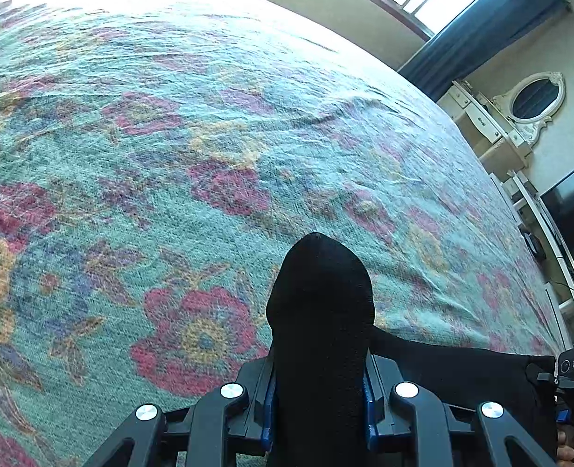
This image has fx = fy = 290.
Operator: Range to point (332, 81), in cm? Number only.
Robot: 51.3
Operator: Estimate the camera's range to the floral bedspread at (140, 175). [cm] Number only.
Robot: 18.1
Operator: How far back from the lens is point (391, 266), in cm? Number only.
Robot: 25.7
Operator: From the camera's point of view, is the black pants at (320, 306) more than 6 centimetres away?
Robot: yes
